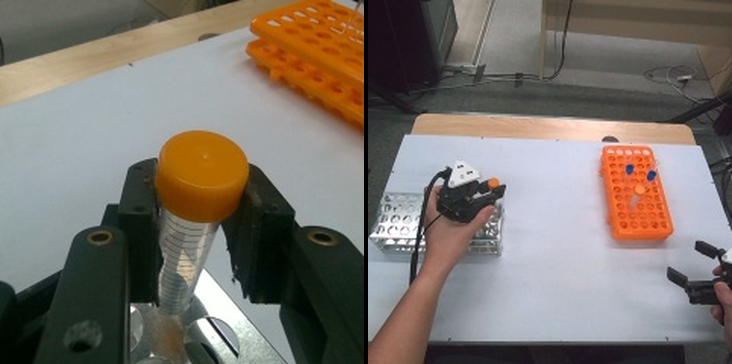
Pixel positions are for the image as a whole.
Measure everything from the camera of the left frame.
Question: Could you tell me how far apart the spot at pixel (301, 281) and the spot at pixel (345, 55) really are?
(A) 30.3 cm (B) 47.8 cm
Answer: A

Question: Please determine how far apart the spot at pixel (149, 135) and the spot at pixel (311, 62) are.
(A) 9.8 cm (B) 16.8 cm
Answer: B

Question: Depth-wise, the spot at pixel (301, 281) or the spot at pixel (23, 201): which comes first?
(A) the spot at pixel (301, 281) (B) the spot at pixel (23, 201)
Answer: A

